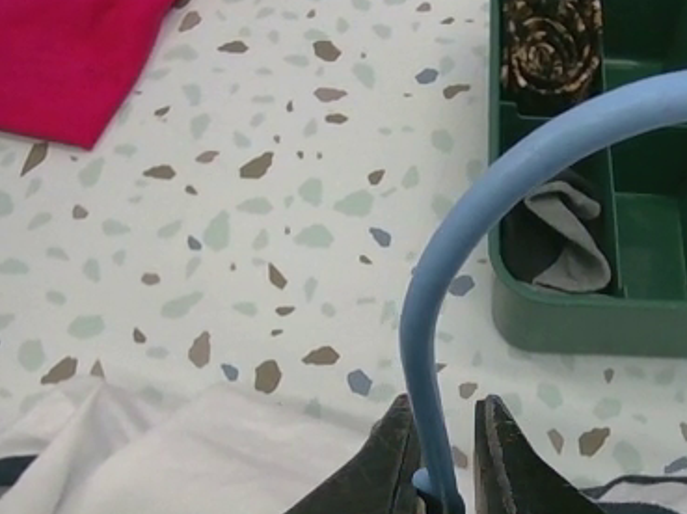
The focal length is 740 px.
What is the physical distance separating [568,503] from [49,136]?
1.534 feet

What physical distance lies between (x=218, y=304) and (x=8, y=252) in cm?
12.9

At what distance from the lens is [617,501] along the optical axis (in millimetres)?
338

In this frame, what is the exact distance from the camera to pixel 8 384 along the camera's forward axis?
41.5cm

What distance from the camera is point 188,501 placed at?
1.108 feet

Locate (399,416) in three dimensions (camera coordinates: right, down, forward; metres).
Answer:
(0.010, 0.029, 0.130)

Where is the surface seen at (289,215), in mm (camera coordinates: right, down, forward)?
(-31, -24, 453)

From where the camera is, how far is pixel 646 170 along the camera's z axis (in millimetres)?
415

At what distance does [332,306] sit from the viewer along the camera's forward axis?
0.420 meters

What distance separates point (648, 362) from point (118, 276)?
1.000ft

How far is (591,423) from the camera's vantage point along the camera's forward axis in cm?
37.1

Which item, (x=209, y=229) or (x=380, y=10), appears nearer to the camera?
(x=209, y=229)

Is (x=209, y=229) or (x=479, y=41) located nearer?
(x=209, y=229)

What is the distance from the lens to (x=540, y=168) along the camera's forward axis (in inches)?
3.60

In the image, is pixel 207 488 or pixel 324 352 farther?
pixel 324 352

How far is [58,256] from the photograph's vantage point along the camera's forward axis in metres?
0.452

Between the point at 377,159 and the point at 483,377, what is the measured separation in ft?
0.516

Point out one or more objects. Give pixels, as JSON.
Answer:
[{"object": "hanger", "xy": [669, 79]}]
